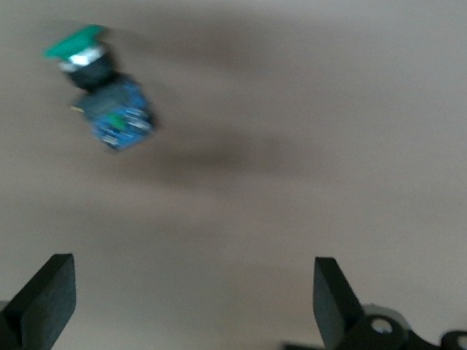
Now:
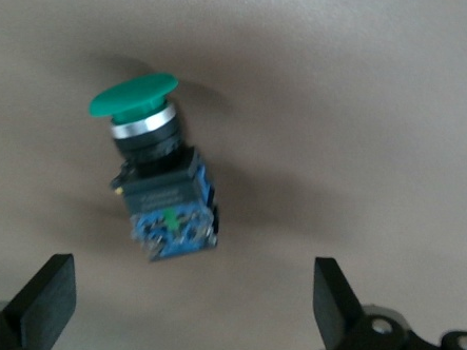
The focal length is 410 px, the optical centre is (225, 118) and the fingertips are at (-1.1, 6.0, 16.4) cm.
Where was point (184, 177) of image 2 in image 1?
[119, 91]
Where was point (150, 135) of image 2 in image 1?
[89, 66]
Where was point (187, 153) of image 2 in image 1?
[118, 76]
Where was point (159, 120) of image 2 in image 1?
[94, 56]
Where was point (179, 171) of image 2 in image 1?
[114, 87]
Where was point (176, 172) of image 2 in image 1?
[112, 88]
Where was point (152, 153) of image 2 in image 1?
[93, 78]
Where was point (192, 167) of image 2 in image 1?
[125, 85]
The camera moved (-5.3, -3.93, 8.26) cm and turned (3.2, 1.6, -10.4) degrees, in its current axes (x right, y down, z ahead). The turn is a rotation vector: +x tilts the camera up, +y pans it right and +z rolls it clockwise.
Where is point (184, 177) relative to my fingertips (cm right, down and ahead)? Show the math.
Match in image 1: (119, 91)
Lens distortion: small
Corrected for the turn = (119, 91) rotated by (-3.2, -1.6, 10.4) degrees = (112, 94)
Disparity in y = 94 - 177 = -83 px
Pixels from centre = 94 - 118 = -24 px
Depth = (focal length * move down - pixels from centre * move ahead) / disparity = (410 * (-3.93) - (-24) * 8.26) / (-83) = (-1611.3 - (-198.24)) / (-83) = -1413.06 / (-83) = 17.0 cm
Right of the camera = (x - centre x) * depth / focal length = (184 - 225) * 17.0 / 410 = -1.7 cm
Down from the camera = (y - centre y) * depth / focal length = (177 - 118) * 17.0 / 410 = 2.4 cm
Offset = (right, down, depth) - fingertips = (-1.7, 2.4, 17.0) - (-1.1, 6.0, 16.4) = (-0.6, -3.6, 0.6) cm
Between the fingers? no
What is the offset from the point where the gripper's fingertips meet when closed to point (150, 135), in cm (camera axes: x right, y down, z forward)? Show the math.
Match in image 1: (89, 66)
Lens distortion: small
Corrected for the turn = (89, 66) rotated by (-3.2, -1.6, 10.4) degrees = (87, 64)
Disparity in y = 64 - 135 = -71 px
Pixels from centre = 64 - 118 = -54 px
Depth = (focal length * move down - pixels from centre * move ahead) / disparity = (410 * (-3.93) - (-54) * 8.26) / (-71) = (-1611.3 - (-446.04)) / (-71) = -1165.26 / (-71) = 16.4 cm
Right of the camera = (x - centre x) * depth / focal length = (150 - 225) * 16.4 / 410 = -3.0 cm
Down from the camera = (y - centre y) * depth / focal length = (135 - 118) * 16.4 / 410 = 0.7 cm
Offset = (right, down, depth) - fingertips = (-3.0, 0.7, 16.4) - (-1.1, 6.0, 16.4) = (-1.9, -5.3, 0.0) cm
Between the fingers? no
